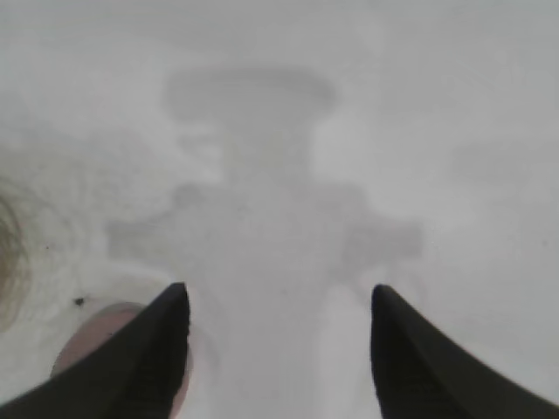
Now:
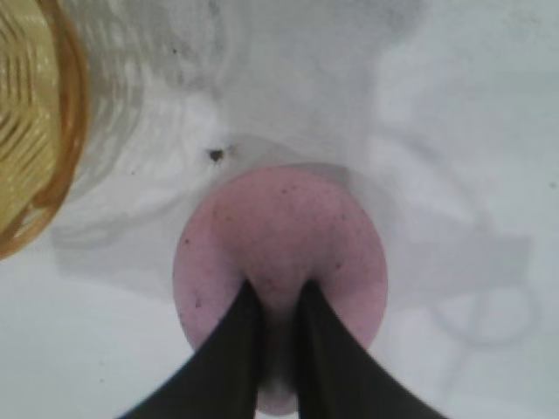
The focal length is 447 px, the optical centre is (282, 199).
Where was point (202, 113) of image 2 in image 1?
[67, 279]
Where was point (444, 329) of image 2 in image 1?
[243, 390]
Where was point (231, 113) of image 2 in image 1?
[85, 276]
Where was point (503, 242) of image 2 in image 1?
[263, 329]
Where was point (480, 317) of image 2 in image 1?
[263, 379]
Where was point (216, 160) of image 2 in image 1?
[79, 304]
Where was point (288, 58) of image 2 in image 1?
[114, 242]
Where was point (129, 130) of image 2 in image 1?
[25, 294]
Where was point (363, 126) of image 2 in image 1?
[165, 273]
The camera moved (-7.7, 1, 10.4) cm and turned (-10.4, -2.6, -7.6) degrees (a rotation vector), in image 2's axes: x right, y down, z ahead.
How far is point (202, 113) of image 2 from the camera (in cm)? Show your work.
Same point in image 1: (67, 279)
Lens distortion: small
With the camera's turn undone = (67, 279) rotated by (10.4, 2.6, 7.6) degrees = (90, 170)
Shift in x = 90 - 202 = -112 px
Pixels from centre = 90 - 282 = -192 px
Depth = (focal length * move right - pixels from centre * move ahead) / shift = (447 * (-7.7) - (-192) * 10.4) / (-112) = (-3441.9 - (-1996.8)) / (-112) = -1445.1 / (-112) = 12.9 cm
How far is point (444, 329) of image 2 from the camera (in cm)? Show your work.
Same point in image 1: (243, 390)
Lens distortion: small
With the camera's turn undone = (243, 390) rotated by (10.4, 2.6, 7.6) degrees = (247, 295)
Shift in x = 247 - 444 = -197 px
Pixels from centre = 247 - 282 = -35 px
Depth = (focal length * move right - pixels from centre * move ahead) / shift = (447 * (-7.7) - (-35) * 10.4) / (-197) = (-3441.9 - (-364)) / (-197) = -3077.9 / (-197) = 15.6 cm
